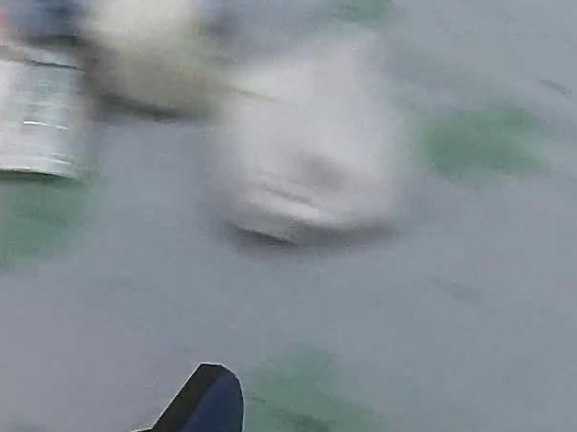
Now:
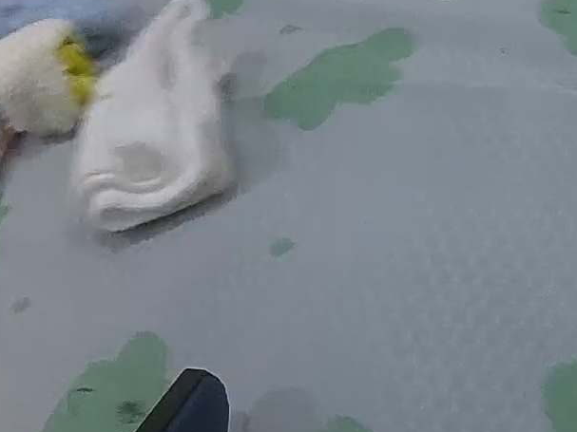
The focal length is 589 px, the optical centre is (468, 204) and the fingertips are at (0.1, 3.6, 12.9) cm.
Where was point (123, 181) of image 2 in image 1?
[281, 188]
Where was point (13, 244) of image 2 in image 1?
[118, 218]
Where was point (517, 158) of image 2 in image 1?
out of view
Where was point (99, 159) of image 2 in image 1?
[261, 159]
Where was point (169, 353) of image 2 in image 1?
[337, 371]
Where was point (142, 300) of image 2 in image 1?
[300, 313]
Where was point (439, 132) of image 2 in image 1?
[568, 213]
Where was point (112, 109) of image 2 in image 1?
[283, 115]
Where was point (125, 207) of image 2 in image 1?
[293, 216]
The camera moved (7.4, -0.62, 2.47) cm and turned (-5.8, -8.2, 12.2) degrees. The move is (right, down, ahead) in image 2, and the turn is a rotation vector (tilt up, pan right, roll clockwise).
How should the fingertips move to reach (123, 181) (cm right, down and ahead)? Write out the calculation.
In image 1: (281, 188)
Lens distortion: too large to triangulate
Depth by eye ≈ 15.0 cm
Right of the camera ≈ -10.0 cm
Down from the camera ≈ -0.7 cm
Offset = (right, down, depth) - fingertips = (-10.0, -0.7, 15.0) - (0.1, 3.6, 12.9) = (-10.1, -4.3, 2.1) cm
Between the fingers? no
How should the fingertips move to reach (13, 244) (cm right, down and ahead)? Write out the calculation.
In image 1: (118, 218)
Lens distortion: too large to triangulate
Depth by eye ≈ 16.8 cm
Right of the camera ≈ -16.7 cm
Down from the camera ≈ 1.5 cm
Offset = (right, down, depth) - fingertips = (-16.7, 1.5, 16.8) - (0.1, 3.6, 12.9) = (-16.8, -2.1, 3.9) cm
Between the fingers? no
